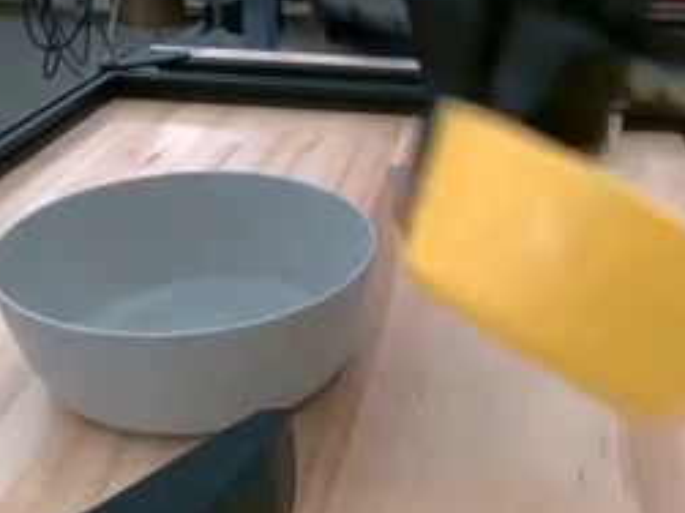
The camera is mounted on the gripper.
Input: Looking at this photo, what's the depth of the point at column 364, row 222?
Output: Around 40.2cm
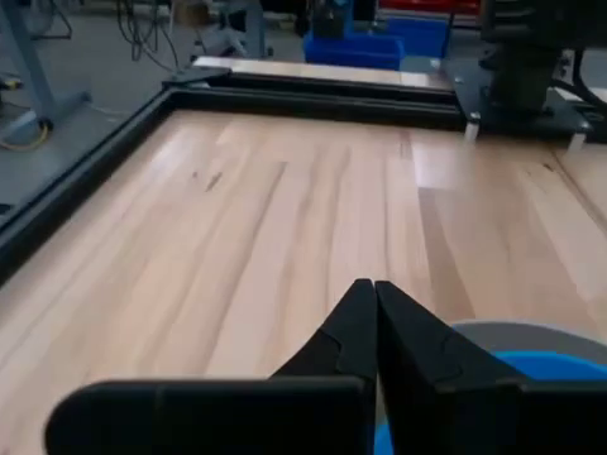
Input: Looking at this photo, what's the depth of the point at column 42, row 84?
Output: Around 223.6cm
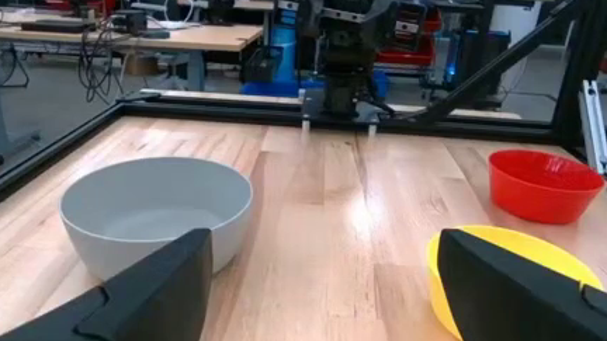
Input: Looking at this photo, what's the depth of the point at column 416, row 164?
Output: Around 63.9cm
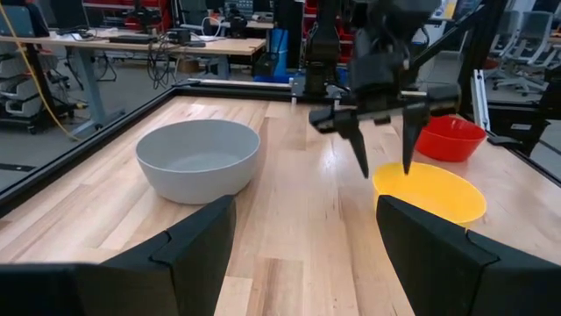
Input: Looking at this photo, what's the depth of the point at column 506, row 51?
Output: Around 358.5cm
